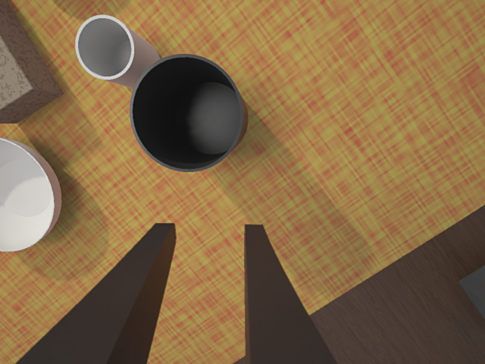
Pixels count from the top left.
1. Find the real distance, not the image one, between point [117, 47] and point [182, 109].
About 9.1 centimetres.
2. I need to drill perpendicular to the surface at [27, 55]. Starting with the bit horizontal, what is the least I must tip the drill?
About 0°.
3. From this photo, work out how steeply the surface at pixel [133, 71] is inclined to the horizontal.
About 90°.
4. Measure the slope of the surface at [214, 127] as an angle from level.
About 0°.
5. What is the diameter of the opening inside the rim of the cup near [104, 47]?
About 4.7 centimetres.
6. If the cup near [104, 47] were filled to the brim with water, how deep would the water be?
About 6.0 centimetres.
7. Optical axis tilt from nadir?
About 12°.
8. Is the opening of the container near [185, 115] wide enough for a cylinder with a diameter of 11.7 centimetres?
No.
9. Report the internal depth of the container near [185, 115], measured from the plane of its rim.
About 10.8 centimetres.
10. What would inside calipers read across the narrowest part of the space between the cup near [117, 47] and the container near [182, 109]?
About 3.2 centimetres.
